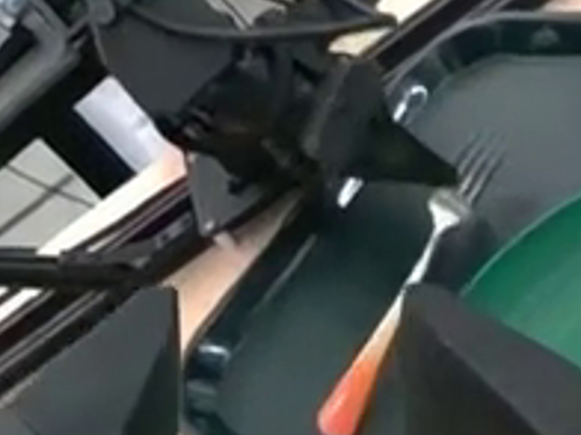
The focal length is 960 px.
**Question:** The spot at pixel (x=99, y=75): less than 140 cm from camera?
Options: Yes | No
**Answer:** Yes

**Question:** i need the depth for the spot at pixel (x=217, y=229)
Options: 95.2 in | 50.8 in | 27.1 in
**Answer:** 27.1 in

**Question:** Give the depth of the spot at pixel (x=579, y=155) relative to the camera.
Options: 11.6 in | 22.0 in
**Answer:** 22.0 in

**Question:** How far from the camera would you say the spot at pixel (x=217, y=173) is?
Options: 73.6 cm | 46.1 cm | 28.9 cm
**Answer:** 73.6 cm

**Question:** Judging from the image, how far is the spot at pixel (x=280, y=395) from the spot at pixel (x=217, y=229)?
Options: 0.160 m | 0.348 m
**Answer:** 0.160 m

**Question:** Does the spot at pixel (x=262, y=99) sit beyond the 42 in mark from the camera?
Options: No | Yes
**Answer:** No

